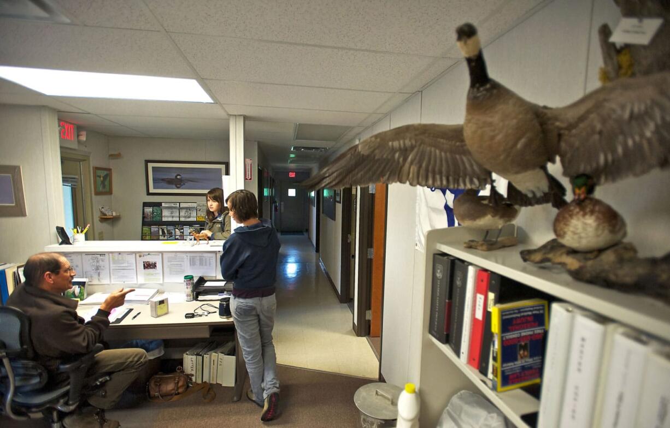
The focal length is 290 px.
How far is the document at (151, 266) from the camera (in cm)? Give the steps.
Edge pixels: (148, 253), (148, 283)
True size ≈ 26.9 cm
Apparent size = 283 - 253 = 30 px
Depth = focal length · true size / apparent size = 290 · 26.9 / 30 = 260.0 cm
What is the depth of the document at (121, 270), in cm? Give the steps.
Edge pixels: (124, 252), (124, 284)
True size ≈ 27.6 cm
Apparent size = 284 - 252 = 32 px
Depth = focal length · true size / apparent size = 290 · 27.6 / 32 = 250.1 cm
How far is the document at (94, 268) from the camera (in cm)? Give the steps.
Edge pixels: (96, 253), (96, 283)
True size ≈ 26.2 cm
Apparent size = 283 - 253 = 30 px
Depth = focal length · true size / apparent size = 290 · 26.2 / 30 = 253.3 cm
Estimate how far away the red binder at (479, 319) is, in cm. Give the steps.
Edge pixels: (483, 269), (472, 367)
True size ≈ 26.4 cm
Apparent size = √((483 - 472)² + (367 - 269)²) = 99 px
Depth = focal length · true size / apparent size = 290 · 26.4 / 99 = 77.3 cm
